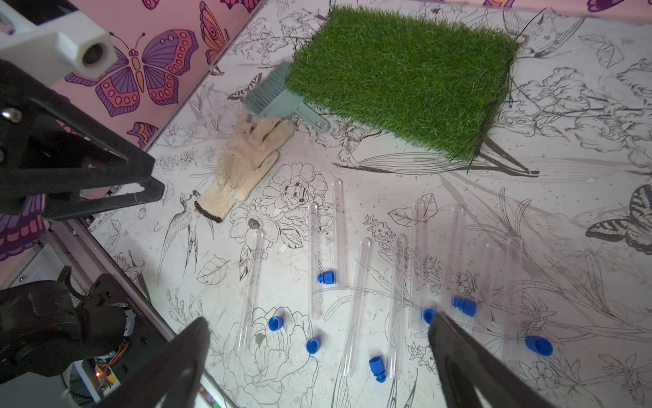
Quick one: gripper-relative move to the grey-green brush at (282, 98), all three components? Round it. Reply in plain English.
3 inches left, 2 inches up and 16 inches forward to get there.
to reach the cream glove at (247, 159) do the jaws go right? Yes or no?
no
How far in the gripper's pointing direction does the cream glove at (247, 159) lie beyond the fingertips? Round it. Reply in plain English.
It's 13 inches.
